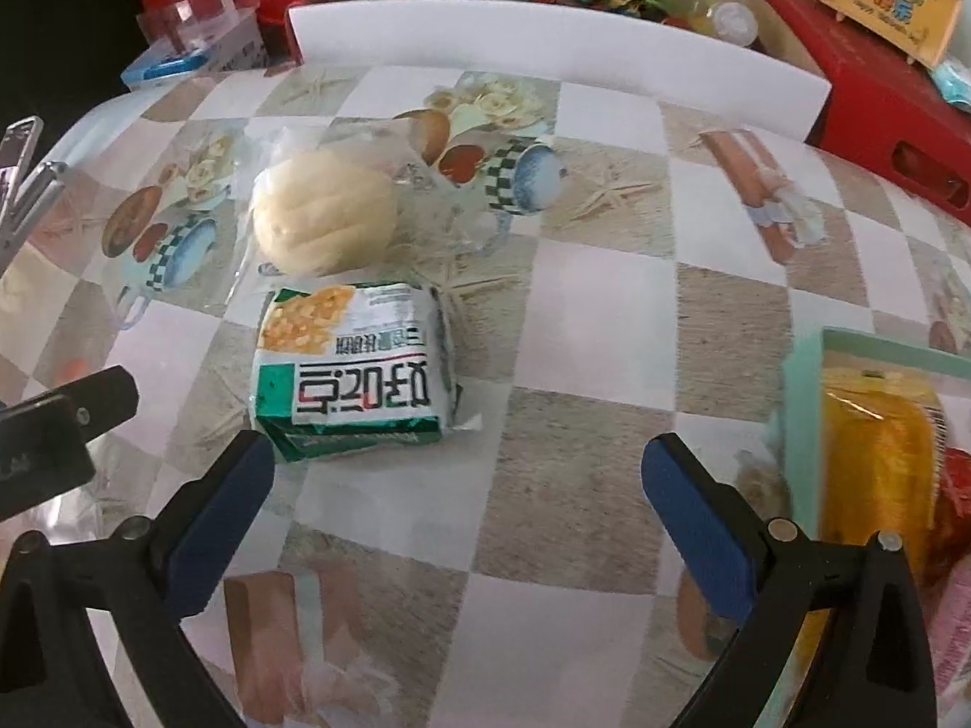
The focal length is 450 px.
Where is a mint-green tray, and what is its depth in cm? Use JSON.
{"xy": [802, 373], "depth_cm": 12.7}
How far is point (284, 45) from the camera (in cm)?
42.5
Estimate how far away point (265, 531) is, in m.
0.130
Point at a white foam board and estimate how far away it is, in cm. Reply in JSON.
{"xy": [556, 47], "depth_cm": 25.7}
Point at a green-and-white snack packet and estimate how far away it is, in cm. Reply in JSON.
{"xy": [357, 369], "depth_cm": 13.3}
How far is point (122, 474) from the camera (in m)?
0.139
